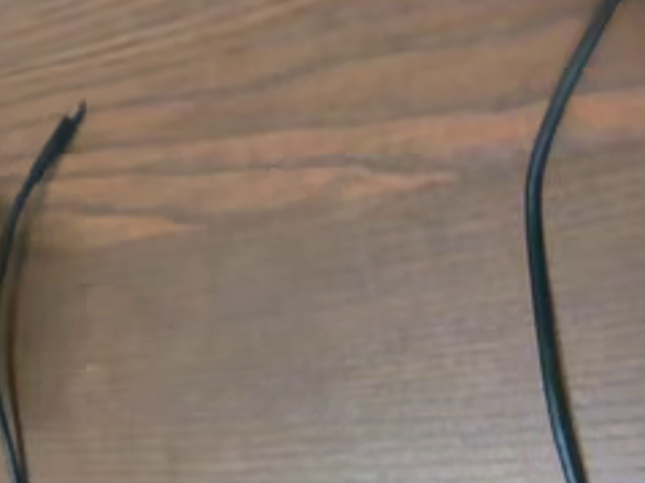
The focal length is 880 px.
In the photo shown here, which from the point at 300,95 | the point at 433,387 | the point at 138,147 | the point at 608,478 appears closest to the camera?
the point at 608,478

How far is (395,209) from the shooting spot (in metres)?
0.327

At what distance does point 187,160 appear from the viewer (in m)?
0.359

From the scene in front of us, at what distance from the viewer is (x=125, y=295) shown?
1.188 ft

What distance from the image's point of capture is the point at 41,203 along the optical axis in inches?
15.05

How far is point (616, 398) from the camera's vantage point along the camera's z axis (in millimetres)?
295

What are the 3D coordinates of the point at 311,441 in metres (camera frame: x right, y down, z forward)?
(-0.005, 0.074, 0.327)

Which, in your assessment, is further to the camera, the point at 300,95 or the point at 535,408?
the point at 300,95

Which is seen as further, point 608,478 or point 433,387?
point 433,387

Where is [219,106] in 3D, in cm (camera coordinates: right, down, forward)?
(-4.3, -5.4, 35.7)

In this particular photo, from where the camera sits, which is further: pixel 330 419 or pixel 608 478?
pixel 330 419

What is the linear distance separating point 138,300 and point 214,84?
0.094m

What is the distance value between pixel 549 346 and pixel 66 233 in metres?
0.204

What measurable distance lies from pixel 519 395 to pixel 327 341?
6.9 cm

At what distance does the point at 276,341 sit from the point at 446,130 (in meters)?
0.098

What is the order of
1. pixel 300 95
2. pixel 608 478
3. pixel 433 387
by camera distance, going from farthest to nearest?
pixel 300 95 > pixel 433 387 > pixel 608 478

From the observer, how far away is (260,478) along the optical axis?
1.089 feet

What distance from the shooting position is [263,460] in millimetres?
332

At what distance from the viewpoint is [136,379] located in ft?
1.165

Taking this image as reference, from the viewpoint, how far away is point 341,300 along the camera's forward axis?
330mm

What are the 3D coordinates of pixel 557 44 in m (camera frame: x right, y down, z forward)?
(0.076, -0.065, 0.316)

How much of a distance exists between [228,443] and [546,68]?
0.177 metres

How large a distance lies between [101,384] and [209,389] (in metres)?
0.052
